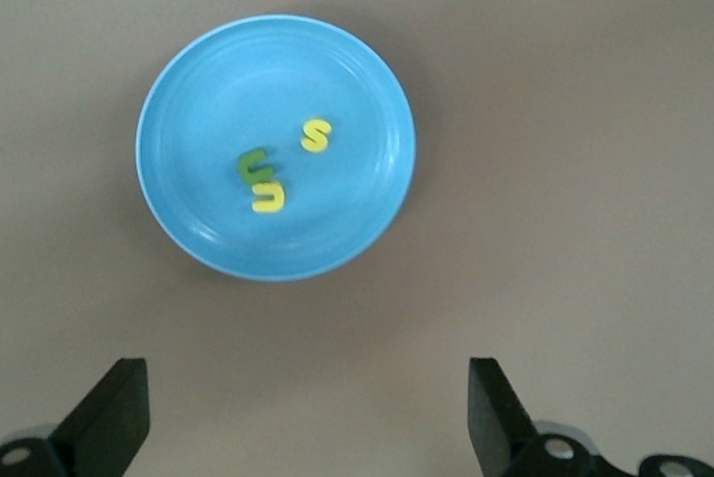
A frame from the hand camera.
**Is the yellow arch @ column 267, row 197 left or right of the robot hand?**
It's left for the yellow arch @ column 267, row 197.

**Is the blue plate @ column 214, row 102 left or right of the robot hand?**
It's left for the blue plate @ column 214, row 102.

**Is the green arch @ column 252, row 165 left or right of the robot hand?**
It's left for the green arch @ column 252, row 165.

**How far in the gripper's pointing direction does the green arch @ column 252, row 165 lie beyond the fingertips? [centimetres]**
25.0 centimetres in the pointing direction.

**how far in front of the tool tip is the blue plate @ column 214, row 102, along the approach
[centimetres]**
Something like 23.3 centimetres.

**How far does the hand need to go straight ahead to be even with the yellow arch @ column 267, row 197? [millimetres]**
The yellow arch @ column 267, row 197 is 257 millimetres ahead.

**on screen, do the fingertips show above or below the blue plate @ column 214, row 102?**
The fingertips appear below the blue plate @ column 214, row 102 in the frame.

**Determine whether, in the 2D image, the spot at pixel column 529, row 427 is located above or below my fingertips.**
The spot at pixel column 529, row 427 appears below the fingertips in the 2D image.

